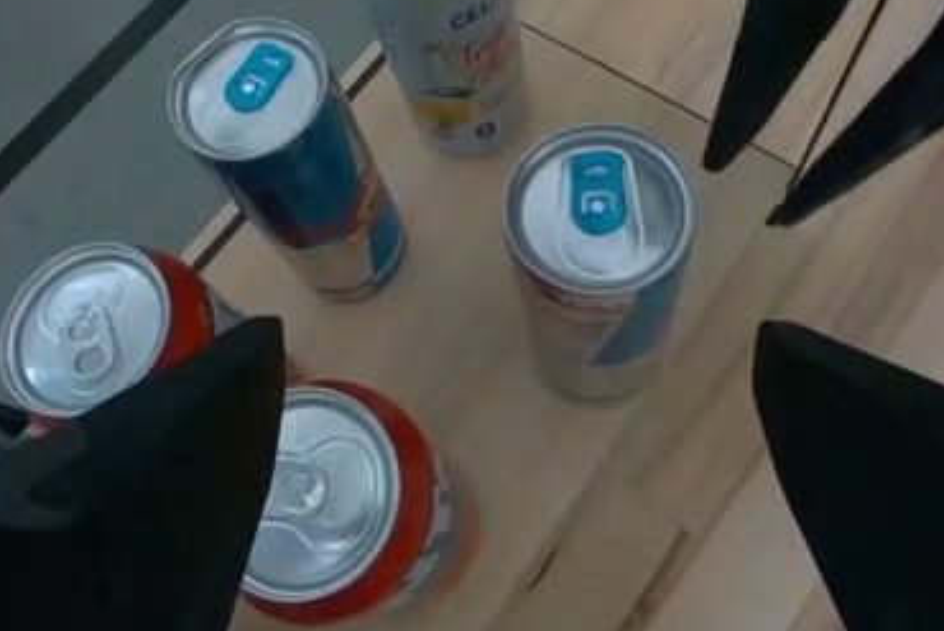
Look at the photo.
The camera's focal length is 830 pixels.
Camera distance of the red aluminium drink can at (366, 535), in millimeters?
Maybe 206 mm.
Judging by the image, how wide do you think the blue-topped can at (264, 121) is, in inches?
My estimate is 1.9 in.
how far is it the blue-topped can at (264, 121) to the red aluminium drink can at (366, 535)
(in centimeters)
The distance is about 12.4 cm.
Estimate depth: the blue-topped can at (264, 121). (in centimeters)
I'd say 25.2 cm.
